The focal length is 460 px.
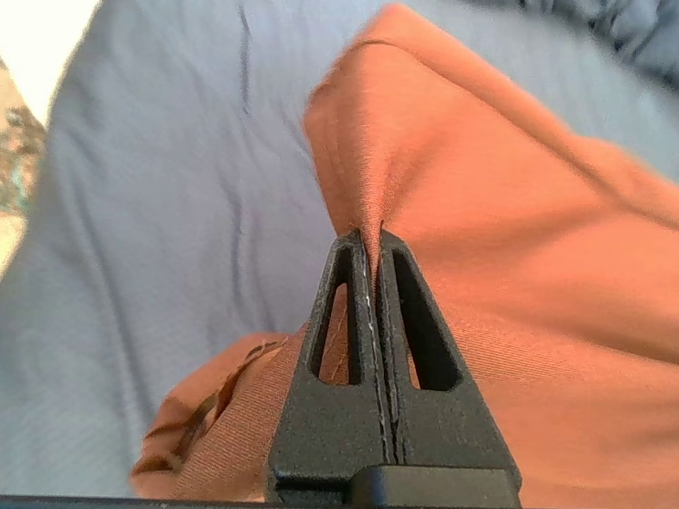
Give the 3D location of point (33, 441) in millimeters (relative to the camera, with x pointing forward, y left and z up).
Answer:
(329, 226, -138)

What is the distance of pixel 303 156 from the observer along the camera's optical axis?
0.536 metres

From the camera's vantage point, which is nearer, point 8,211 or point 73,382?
point 73,382

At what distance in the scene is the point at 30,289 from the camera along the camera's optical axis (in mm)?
368

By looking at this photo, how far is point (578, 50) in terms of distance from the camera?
2.742ft

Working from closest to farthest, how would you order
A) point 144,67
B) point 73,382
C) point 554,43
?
point 73,382, point 144,67, point 554,43

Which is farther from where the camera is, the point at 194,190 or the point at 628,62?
the point at 628,62

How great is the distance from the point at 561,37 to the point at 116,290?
848mm

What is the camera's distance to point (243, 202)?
472 mm

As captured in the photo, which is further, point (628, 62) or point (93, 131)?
point (628, 62)

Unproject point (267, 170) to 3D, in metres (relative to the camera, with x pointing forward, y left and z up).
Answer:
(0.501, 0.079, 0.092)

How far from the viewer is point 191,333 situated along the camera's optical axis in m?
0.402

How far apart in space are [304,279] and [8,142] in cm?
104.7

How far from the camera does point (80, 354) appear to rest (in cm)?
35.8

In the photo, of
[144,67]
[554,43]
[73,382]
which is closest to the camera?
[73,382]

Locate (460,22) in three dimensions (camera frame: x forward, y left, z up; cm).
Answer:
(73.7, -19.2, 36.9)

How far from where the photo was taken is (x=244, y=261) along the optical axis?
44.9 cm

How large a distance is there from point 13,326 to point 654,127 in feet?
3.289

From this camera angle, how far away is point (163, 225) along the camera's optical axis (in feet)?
1.385

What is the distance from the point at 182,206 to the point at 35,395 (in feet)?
0.653

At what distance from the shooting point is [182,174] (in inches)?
17.69

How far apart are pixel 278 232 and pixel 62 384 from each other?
23.6 cm

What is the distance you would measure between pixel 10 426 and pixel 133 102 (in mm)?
311
